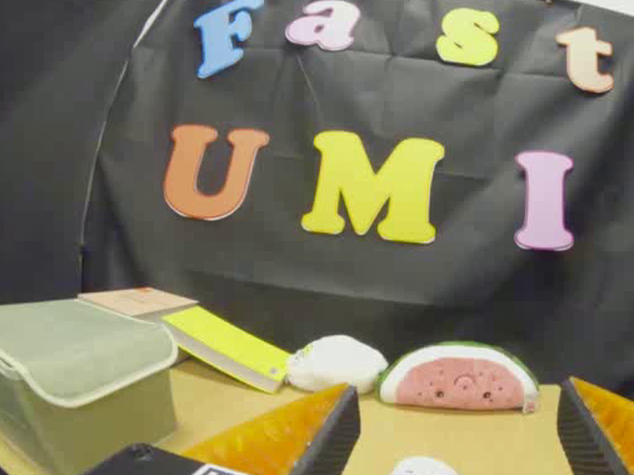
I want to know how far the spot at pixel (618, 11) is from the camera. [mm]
849 mm.
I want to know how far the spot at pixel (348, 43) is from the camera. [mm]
1071 mm.
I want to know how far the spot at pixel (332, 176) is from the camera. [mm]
1039 mm.
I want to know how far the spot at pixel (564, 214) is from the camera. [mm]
879 mm.
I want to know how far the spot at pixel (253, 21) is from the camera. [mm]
1178 mm.
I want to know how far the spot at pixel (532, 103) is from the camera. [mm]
914 mm.
